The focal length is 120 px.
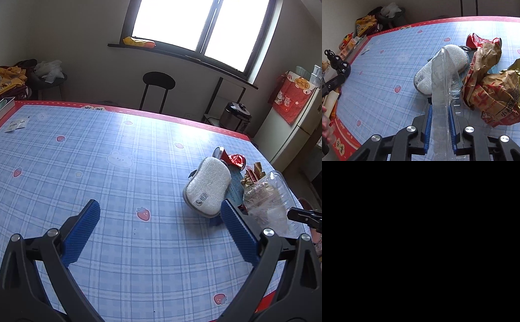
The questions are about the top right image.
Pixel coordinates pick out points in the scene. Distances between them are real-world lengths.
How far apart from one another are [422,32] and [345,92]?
514mm

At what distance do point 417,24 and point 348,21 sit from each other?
38.68 inches

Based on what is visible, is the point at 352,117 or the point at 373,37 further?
the point at 373,37

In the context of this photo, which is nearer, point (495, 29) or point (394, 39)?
point (495, 29)

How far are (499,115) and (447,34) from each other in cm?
37.6

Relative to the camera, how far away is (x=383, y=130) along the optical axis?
0.31 metres

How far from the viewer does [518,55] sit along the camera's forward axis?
24.3 cm

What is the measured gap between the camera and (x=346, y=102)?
1.611 feet

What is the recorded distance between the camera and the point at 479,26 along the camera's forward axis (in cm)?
38.1

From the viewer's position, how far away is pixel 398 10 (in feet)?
3.60

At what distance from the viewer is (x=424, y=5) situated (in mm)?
1157

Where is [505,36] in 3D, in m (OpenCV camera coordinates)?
(0.281, -0.153, 0.300)

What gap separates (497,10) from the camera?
911 millimetres

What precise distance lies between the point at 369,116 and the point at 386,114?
0.276 feet

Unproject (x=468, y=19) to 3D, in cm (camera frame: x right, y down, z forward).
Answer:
(20.6, -27.5, 43.8)

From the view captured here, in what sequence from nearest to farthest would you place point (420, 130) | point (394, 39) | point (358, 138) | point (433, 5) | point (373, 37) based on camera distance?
point (420, 130) → point (358, 138) → point (394, 39) → point (373, 37) → point (433, 5)

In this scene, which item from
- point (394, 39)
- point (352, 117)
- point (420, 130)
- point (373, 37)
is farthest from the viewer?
point (373, 37)

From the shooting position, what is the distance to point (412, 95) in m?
0.34

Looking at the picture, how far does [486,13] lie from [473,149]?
1417mm

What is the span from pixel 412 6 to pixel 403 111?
4.313 feet

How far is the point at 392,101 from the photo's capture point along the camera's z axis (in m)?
0.36

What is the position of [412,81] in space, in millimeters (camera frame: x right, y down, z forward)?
(-26, 2, 366)

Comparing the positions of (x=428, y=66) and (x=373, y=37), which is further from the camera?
(x=373, y=37)
